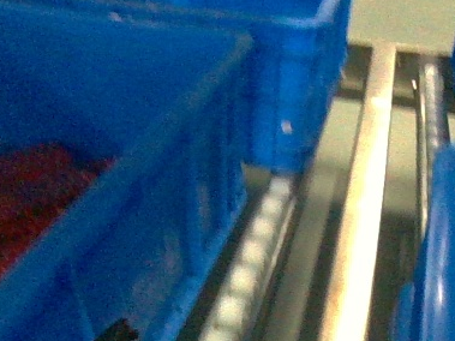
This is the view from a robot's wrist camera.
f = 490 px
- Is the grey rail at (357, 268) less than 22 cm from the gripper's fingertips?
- no
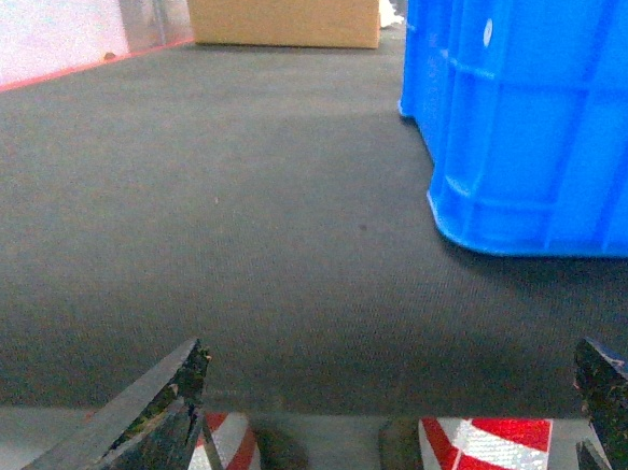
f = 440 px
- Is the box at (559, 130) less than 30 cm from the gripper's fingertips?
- yes
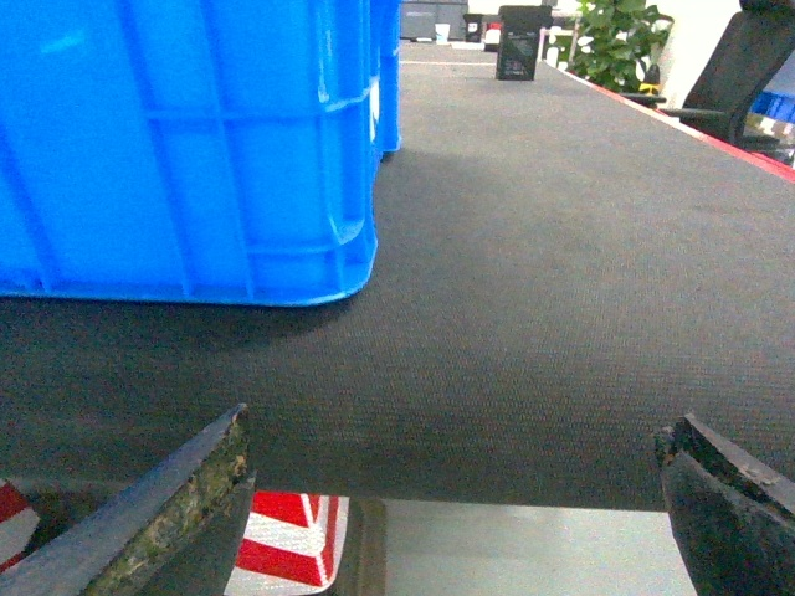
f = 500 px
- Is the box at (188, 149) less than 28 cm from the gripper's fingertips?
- yes
